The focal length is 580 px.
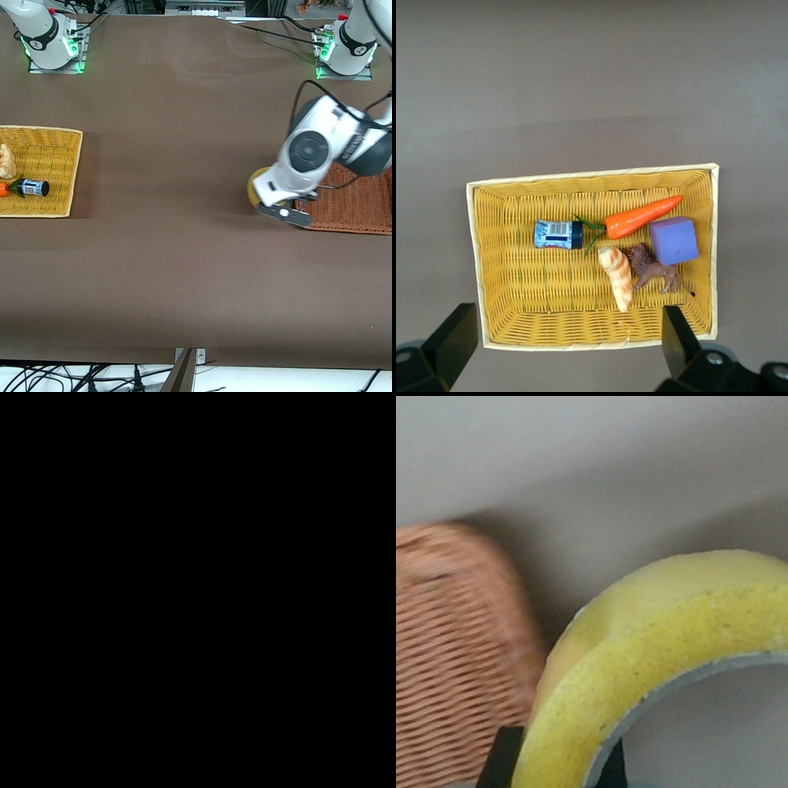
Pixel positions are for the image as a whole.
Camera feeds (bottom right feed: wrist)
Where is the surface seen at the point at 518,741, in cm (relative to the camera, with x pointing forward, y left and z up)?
(15.8, 2.0, -4.0)

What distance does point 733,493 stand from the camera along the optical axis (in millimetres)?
284

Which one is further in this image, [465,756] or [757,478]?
[465,756]

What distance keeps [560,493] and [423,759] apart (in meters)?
0.182

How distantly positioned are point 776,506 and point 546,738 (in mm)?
201

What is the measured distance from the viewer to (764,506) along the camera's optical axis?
28.5cm

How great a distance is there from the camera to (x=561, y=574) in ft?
1.001

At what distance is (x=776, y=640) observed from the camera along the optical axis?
12.4 cm

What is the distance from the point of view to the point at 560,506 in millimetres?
293

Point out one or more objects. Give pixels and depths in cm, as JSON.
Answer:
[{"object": "tape", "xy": [766, 628], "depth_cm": 12.4}]

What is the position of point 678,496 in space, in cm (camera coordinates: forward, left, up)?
(28.7, -4.4, 4.8)

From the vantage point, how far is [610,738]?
129 mm

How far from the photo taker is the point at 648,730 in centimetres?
33.3

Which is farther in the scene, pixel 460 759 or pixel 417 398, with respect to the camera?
pixel 460 759

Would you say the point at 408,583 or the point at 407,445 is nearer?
the point at 407,445

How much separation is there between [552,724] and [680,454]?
7.37 inches

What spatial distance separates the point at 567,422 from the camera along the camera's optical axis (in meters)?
0.279

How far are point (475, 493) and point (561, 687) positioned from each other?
0.624ft
